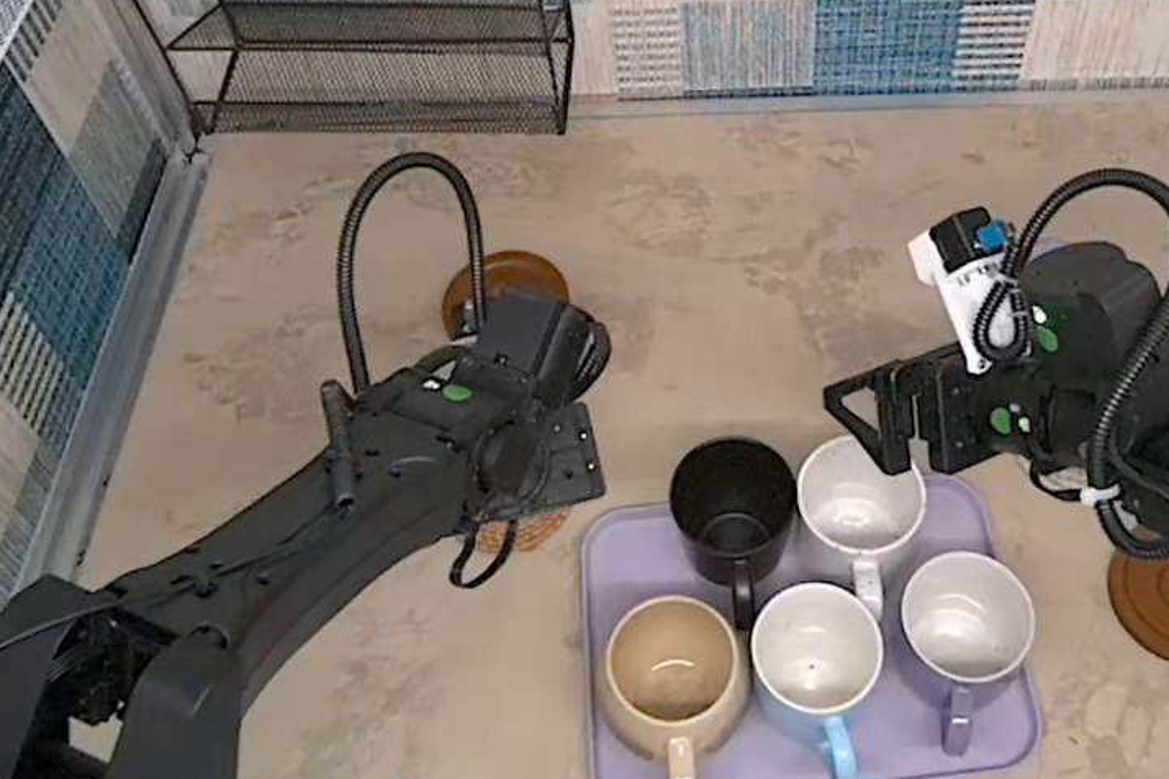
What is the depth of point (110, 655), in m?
0.47
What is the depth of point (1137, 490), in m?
0.60
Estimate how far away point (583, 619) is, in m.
0.89
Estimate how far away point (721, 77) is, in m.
1.25
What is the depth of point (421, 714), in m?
0.87
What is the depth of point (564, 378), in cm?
73.6
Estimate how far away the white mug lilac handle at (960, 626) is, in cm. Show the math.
Edges: (920, 695), (1001, 558)
Physical size ≈ 10.6 cm
Size in the image = √((1001 − 920)² + (695 − 558)²) = 159 px
Focal length ≈ 1240 px
Depth = focal length × physical size / size in the image = 1240 × 10.6 / 159 = 82.7 cm
